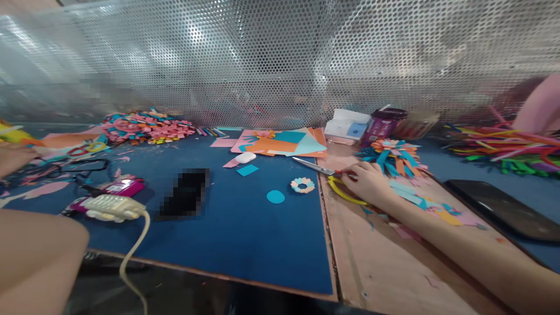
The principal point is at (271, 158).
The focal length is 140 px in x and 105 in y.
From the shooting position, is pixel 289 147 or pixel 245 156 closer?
pixel 245 156

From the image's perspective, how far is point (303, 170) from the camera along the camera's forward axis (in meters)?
0.369

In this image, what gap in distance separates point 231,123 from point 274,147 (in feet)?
1.346

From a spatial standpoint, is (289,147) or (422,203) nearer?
(422,203)

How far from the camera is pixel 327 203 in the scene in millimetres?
280

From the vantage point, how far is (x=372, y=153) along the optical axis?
0.406 metres

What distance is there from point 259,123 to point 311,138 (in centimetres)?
29.7

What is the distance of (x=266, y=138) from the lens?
0.537 meters

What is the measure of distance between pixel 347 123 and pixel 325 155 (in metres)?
0.160

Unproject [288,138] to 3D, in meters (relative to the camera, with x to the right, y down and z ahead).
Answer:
(0.067, -0.100, 0.529)

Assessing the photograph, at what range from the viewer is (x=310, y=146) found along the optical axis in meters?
0.467

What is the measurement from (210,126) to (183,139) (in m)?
0.172

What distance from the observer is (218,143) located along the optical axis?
528 mm

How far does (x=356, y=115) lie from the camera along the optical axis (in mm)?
438

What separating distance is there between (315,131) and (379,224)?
1.394 ft

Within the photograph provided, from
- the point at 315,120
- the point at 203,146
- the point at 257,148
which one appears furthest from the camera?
the point at 315,120

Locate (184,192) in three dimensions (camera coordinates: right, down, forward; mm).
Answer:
(-195, 105, 312)

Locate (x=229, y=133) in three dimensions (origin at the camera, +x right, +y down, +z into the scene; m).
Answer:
(-0.182, -0.146, 0.615)

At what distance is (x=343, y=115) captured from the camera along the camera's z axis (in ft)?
1.509

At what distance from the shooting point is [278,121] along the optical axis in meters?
0.647

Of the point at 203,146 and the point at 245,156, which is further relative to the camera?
the point at 203,146

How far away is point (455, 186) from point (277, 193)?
0.387m

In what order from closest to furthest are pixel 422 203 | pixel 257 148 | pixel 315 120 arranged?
pixel 422 203
pixel 257 148
pixel 315 120
